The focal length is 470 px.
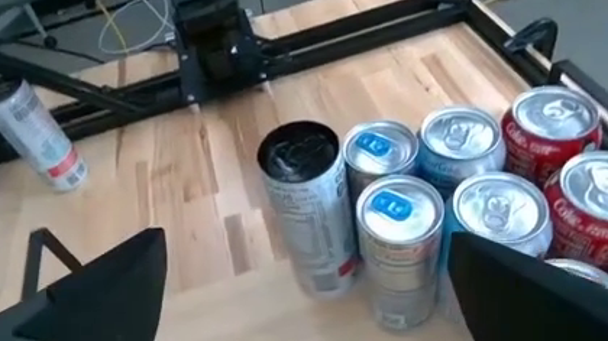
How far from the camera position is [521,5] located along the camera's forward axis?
7.135ft

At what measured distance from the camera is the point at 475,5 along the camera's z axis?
0.70 meters

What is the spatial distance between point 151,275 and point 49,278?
50.1cm

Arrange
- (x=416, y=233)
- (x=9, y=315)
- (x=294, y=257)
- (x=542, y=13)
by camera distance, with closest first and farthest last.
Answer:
(x=9, y=315)
(x=416, y=233)
(x=294, y=257)
(x=542, y=13)

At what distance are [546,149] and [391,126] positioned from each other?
0.343 ft

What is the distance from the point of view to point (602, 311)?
7.1 cm

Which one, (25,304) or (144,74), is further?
(144,74)

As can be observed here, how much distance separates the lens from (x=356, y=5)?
30.62 inches

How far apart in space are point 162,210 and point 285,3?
83.22 inches

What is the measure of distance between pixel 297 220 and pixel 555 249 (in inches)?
6.51

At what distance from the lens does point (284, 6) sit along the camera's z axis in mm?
2432

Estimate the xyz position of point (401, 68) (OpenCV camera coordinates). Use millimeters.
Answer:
(135, -142, 662)

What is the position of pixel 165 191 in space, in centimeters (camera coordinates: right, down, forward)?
(-17.3, 2.6, 57.5)

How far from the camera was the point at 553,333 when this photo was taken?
7.6 cm

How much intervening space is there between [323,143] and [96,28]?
271.9 cm

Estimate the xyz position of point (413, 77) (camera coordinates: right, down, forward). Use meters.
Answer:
(0.147, -0.127, 0.647)

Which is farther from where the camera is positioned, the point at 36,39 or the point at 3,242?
the point at 36,39

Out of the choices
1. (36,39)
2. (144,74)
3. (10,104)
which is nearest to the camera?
(10,104)

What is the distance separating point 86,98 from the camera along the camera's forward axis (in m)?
0.63

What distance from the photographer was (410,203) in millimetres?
294

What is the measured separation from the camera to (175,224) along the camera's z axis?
538mm

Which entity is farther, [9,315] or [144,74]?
[144,74]

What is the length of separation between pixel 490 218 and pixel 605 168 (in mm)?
83
